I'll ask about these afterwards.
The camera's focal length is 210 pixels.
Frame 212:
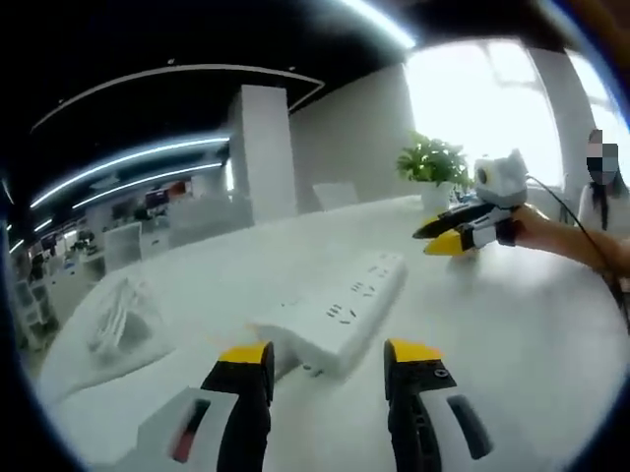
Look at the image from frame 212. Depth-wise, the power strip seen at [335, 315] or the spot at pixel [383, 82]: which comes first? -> power strip seen at [335, 315]
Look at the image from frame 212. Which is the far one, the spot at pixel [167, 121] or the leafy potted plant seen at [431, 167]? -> spot at pixel [167, 121]
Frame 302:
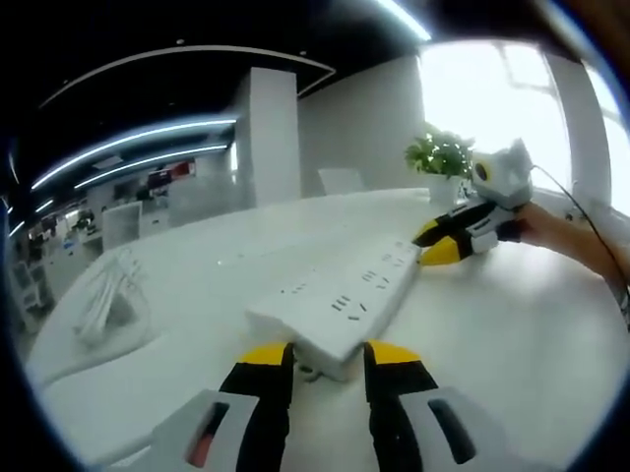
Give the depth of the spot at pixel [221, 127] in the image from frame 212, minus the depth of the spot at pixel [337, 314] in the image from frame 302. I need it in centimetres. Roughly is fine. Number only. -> 298
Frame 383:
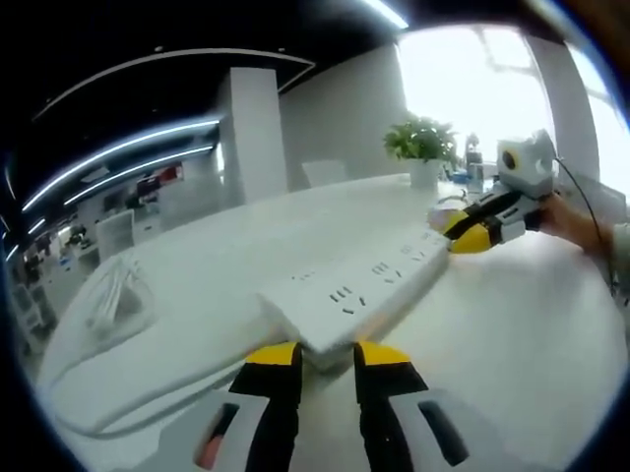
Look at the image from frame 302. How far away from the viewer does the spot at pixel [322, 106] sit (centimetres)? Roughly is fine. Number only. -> 274
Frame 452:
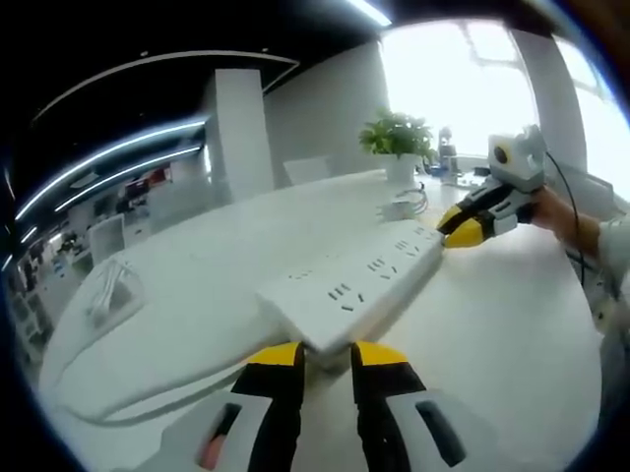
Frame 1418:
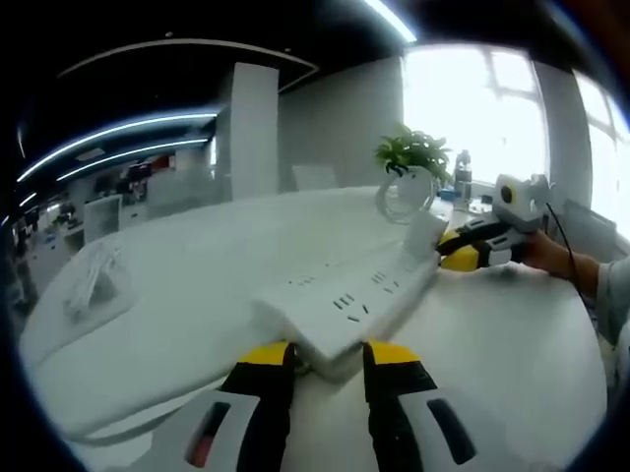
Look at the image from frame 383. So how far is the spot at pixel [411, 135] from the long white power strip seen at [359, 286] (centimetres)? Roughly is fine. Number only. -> 87
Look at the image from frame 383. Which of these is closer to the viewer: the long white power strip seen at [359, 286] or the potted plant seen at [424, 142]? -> long white power strip
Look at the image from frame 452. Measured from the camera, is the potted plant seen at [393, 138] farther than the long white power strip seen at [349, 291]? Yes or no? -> Yes
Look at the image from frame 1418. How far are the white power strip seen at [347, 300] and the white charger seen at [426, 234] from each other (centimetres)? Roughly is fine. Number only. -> 13
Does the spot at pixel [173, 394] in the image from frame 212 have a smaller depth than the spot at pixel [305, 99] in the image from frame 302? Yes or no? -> Yes
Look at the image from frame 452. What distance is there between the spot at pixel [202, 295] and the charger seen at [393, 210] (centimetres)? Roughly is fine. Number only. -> 32
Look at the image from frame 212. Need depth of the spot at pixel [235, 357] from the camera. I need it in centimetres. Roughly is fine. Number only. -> 8
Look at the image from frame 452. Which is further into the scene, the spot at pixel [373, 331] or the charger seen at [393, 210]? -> charger seen at [393, 210]
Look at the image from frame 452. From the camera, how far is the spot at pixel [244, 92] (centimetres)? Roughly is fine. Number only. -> 207
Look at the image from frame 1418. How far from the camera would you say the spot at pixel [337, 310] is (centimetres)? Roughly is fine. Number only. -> 13
